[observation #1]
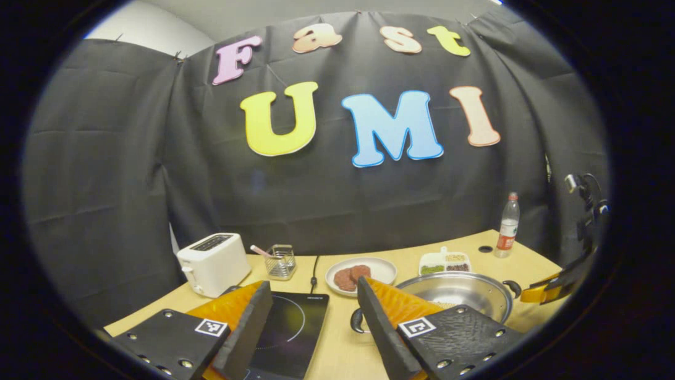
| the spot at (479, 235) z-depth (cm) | 65.0 |
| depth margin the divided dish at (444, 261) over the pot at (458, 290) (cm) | 17.4 |
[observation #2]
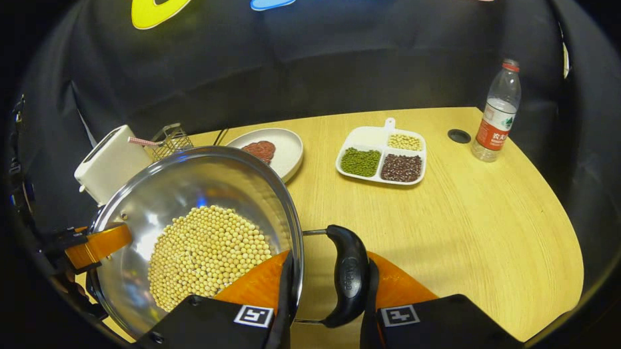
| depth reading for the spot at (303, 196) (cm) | 36.2 |
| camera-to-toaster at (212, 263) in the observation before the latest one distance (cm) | 43.7 |
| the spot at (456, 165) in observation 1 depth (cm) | 73.4 |
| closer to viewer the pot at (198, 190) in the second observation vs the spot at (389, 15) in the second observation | pot at (198, 190) in the second observation |
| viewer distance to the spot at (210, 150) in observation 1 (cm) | 78.0 |
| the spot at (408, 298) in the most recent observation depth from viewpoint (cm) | 7.4 |
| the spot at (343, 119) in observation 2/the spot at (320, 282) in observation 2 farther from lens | spot at (343, 119) in observation 2 |
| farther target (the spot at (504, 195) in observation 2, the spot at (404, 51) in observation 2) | spot at (404, 51) in observation 2 |
